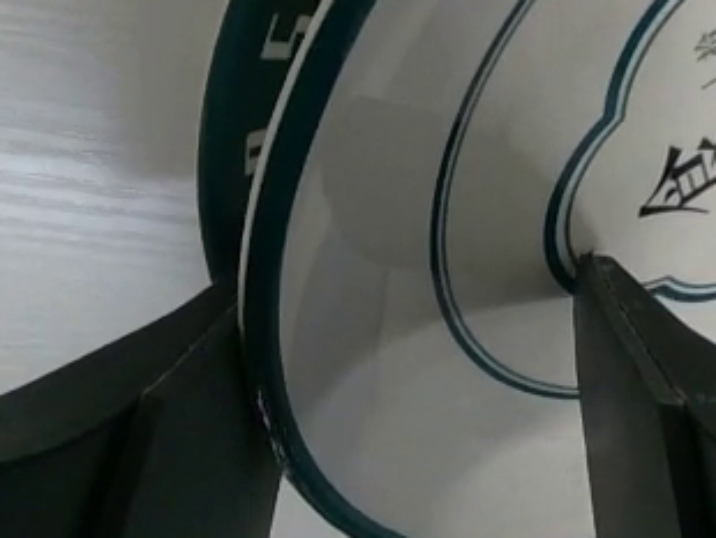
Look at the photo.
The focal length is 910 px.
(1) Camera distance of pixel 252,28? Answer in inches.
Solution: About 5.3 inches
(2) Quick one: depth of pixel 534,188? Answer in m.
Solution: About 0.131 meters
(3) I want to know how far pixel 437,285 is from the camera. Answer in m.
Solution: About 0.135 meters
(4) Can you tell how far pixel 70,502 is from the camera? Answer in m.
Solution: About 0.073 meters
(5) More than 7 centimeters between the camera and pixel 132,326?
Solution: Yes
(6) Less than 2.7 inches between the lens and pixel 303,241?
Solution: No
